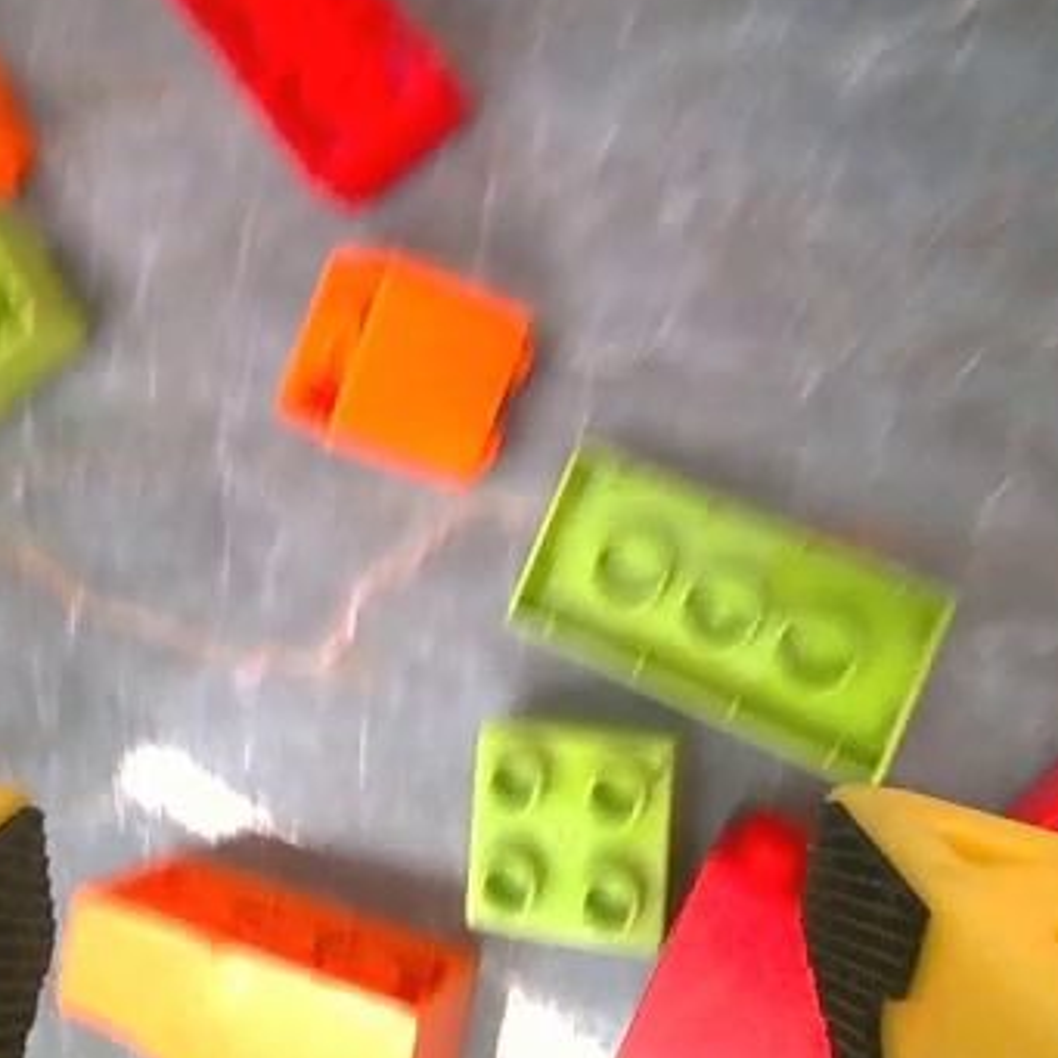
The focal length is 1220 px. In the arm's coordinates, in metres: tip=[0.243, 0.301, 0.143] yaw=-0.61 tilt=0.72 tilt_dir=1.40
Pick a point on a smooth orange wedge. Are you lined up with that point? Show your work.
Smooth orange wedge: at (268, 1003)
Where the gripper would land if lowered vertically: (681, 720)
Offset right in the picture ≈ -0.061 m
Offset up in the picture ≈ -0.042 m
Picture right, in the arm's axes = (cos(yaw), sin(yaw)) = (cos(-0.61), sin(-0.61)) = (0.820, -0.573)
Picture up, in the arm's axes = (-sin(yaw), cos(yaw)) = (0.573, 0.820)
Move = offset right × picture right + offset up × picture up = -0.061 × (0.820, -0.573) + (-0.042) × (0.573, 0.820) = (-0.074, 0.001) m
New position = tip + move = (0.243, 0.301) + (-0.074, 0.001) = (0.169, 0.302) m
Length of the move = √((-0.074)² + 0.001²) = 0.074 m
Lined up (within 0.02 m)? 0.074 ≥ 0.02, so no
